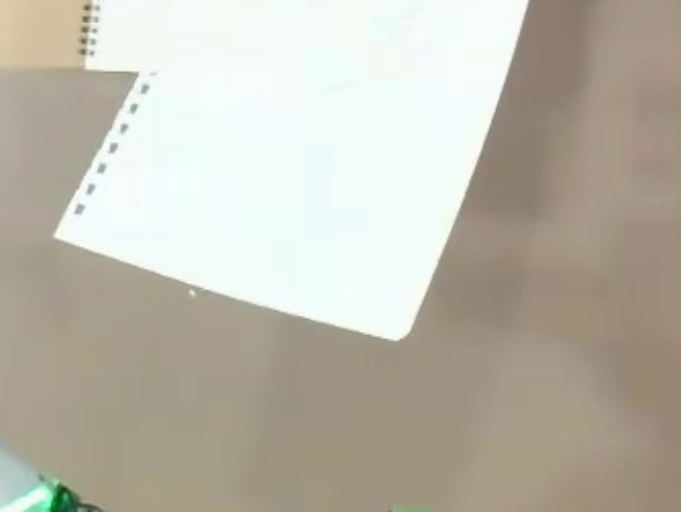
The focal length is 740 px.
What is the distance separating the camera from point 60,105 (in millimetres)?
528

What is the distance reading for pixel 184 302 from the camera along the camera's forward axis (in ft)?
1.62

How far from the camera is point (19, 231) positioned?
22.21 inches

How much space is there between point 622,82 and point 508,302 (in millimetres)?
132

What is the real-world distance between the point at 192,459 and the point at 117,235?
1.035 ft

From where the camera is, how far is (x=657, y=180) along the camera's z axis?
35.2cm

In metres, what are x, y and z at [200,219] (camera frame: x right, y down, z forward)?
(-0.042, -0.012, 0.225)

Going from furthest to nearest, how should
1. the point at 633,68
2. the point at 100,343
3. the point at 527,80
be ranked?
the point at 100,343
the point at 527,80
the point at 633,68

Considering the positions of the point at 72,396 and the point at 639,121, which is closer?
the point at 639,121

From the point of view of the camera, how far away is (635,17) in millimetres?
347

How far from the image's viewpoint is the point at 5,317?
0.59m

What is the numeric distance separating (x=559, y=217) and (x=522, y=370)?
0.09 m

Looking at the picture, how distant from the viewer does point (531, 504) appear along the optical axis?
396 millimetres

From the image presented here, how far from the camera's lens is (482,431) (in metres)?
0.41

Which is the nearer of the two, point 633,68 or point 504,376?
point 633,68

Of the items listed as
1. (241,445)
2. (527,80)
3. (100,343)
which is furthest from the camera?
(100,343)

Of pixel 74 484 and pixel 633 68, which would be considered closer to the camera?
pixel 633 68

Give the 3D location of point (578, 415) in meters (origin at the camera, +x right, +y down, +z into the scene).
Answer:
(0.130, 0.082, 0.382)

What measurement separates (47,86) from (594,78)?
39.3 cm

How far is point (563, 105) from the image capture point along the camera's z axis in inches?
14.54

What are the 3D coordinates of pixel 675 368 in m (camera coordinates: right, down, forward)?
(0.175, 0.052, 0.355)

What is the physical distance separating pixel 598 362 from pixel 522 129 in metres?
0.13

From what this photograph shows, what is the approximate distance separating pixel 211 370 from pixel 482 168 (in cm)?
22.6
